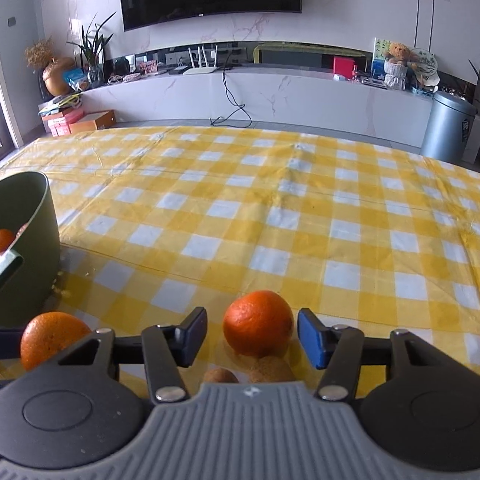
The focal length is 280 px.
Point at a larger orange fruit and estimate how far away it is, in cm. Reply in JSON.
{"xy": [260, 320], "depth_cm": 14.2}
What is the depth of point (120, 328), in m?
0.185
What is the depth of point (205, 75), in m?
1.387
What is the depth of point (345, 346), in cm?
8.4
